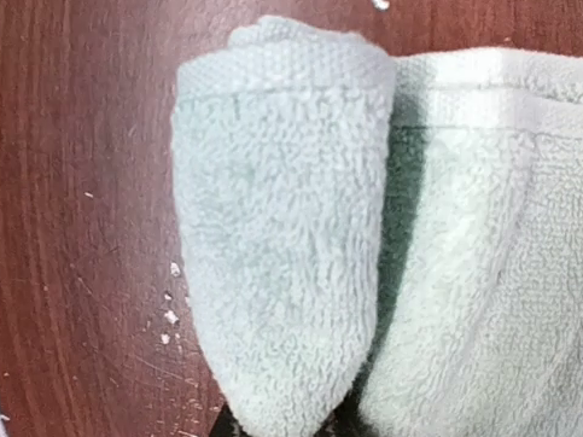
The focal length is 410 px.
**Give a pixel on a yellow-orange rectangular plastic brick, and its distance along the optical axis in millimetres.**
Not in frame.

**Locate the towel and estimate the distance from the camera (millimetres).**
(284,250), 65 millimeters

